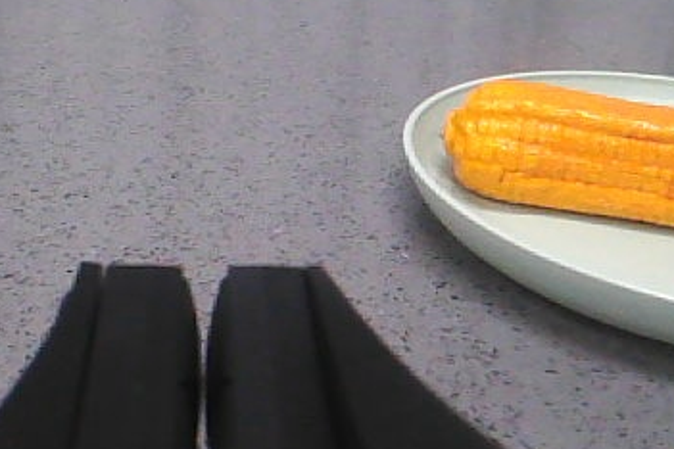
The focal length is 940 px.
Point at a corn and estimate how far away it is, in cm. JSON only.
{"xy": [534, 144], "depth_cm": 33.2}
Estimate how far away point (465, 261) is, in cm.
31.7
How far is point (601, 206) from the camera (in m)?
0.333
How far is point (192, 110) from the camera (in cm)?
44.4
